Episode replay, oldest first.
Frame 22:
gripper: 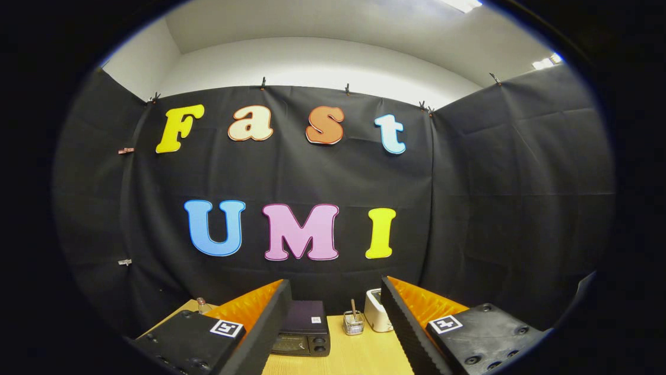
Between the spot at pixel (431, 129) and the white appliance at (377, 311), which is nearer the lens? The white appliance at (377, 311)
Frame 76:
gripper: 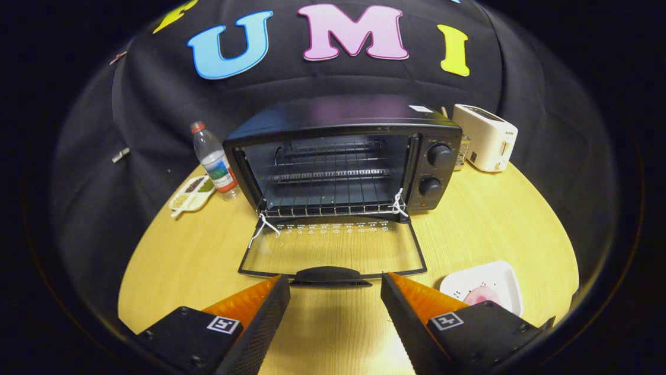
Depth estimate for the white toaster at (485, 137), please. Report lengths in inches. Approximately 15 inches
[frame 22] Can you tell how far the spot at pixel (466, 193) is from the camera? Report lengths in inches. Approximately 35 inches
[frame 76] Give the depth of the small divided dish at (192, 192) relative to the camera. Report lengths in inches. Approximately 19 inches
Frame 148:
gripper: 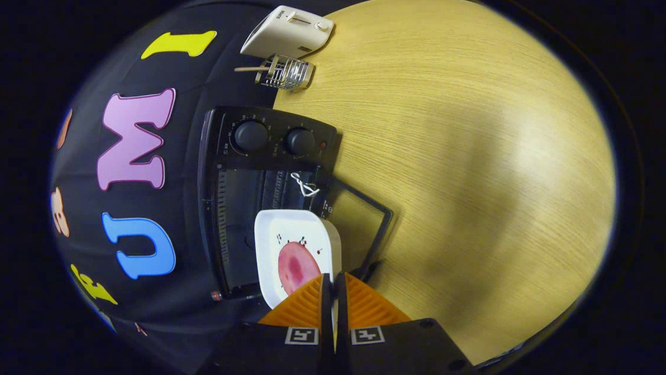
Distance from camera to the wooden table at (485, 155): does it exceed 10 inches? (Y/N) N
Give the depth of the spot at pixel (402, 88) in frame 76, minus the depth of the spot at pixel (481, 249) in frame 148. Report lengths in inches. 17 inches
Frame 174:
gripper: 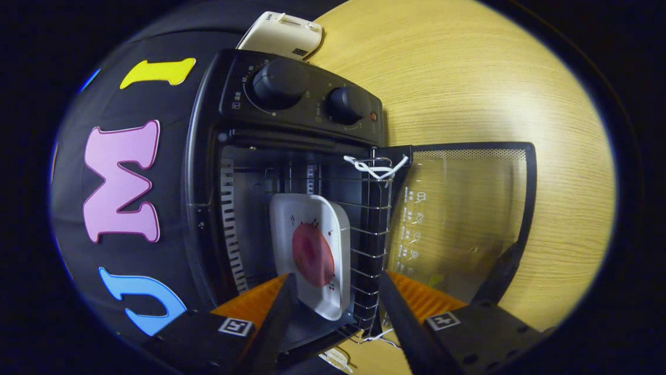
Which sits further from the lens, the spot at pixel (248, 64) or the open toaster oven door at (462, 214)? The open toaster oven door at (462, 214)
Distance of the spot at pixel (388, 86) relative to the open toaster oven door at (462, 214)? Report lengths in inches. Approximately 8 inches
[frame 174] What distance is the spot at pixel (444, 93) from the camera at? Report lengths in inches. Approximately 7 inches
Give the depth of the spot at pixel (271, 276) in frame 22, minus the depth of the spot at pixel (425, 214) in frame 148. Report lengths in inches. 23 inches
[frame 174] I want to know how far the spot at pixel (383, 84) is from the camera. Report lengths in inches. Approximately 9 inches
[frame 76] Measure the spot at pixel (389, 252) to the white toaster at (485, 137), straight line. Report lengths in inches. Approximately 17 inches
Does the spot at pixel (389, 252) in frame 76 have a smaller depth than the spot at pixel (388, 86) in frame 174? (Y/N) N
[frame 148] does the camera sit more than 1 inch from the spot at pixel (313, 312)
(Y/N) Y
